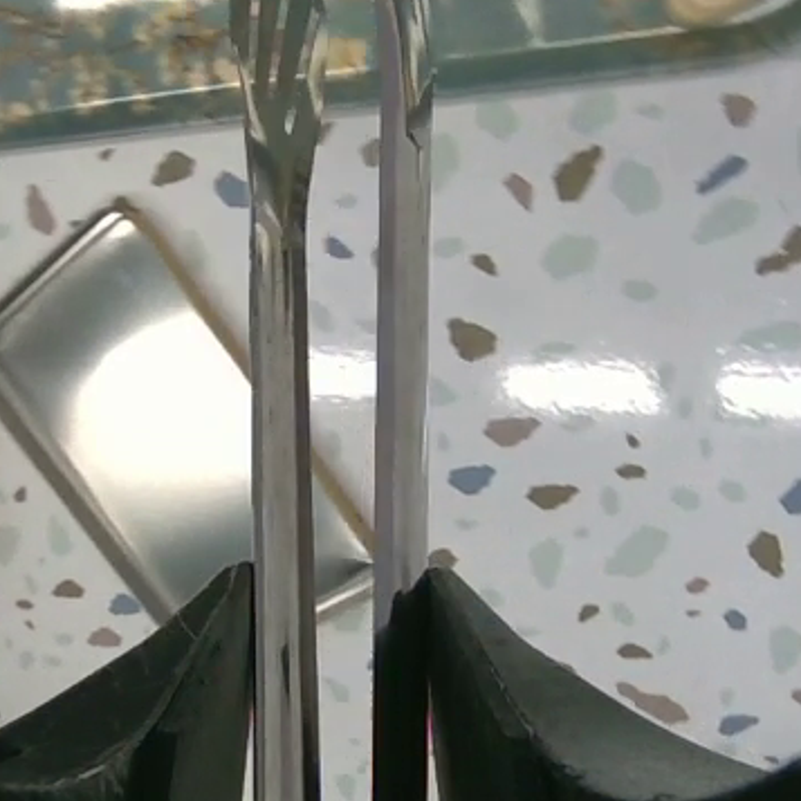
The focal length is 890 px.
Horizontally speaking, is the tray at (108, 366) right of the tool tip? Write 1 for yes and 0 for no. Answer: 0
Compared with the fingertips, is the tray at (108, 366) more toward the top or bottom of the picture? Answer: top
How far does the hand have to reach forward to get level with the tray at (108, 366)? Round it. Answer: approximately 0.20 meters
